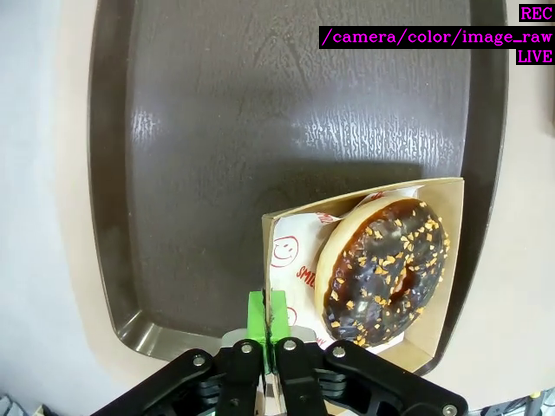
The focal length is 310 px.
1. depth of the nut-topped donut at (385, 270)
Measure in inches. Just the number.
6
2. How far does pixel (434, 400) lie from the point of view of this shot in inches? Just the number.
3
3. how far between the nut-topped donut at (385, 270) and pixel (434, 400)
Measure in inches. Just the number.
3
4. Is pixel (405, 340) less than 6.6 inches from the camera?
No
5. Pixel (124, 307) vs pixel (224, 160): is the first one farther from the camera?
Yes
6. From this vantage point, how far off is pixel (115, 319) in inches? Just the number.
9
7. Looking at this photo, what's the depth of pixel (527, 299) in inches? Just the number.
9
